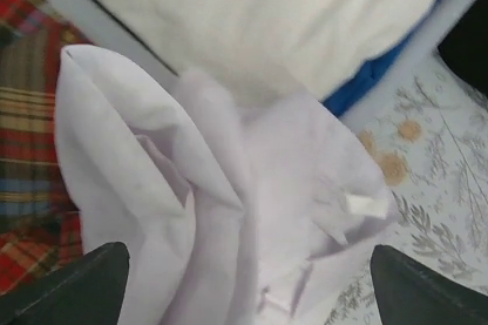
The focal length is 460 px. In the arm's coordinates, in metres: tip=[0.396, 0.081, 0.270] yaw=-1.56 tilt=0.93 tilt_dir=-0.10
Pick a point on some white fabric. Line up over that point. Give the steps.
White fabric: at (278, 2)
Spot straight below the gripper: (232, 246)
Gap right in the picture ≈ 0.035 m
Gap up in the picture ≈ 0.148 m
Picture right, in the arm's axes = (cos(yaw), sin(yaw)) = (cos(-1.56), sin(-1.56)) = (0.011, -1.000)
Picture up, in the arm's axes = (-sin(yaw), cos(yaw)) = (1.000, 0.011)
Move = gap right × picture right + gap up × picture up = 0.035 × (0.011, -1.000) + 0.148 × (1.000, 0.011) = (0.148, -0.033) m
Goal = tip + move = (0.396, 0.081) + (0.148, -0.033) = (0.544, 0.048) m
Length of the move = √(0.148² + (-0.033)²) = 0.152 m
Already lined up (within 0.02 m)? 0.152 ≥ 0.02, so no
